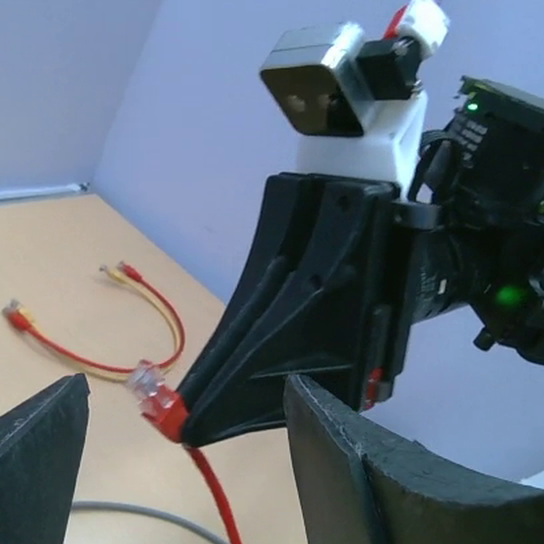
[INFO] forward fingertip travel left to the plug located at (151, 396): 2 cm
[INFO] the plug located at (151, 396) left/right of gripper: left
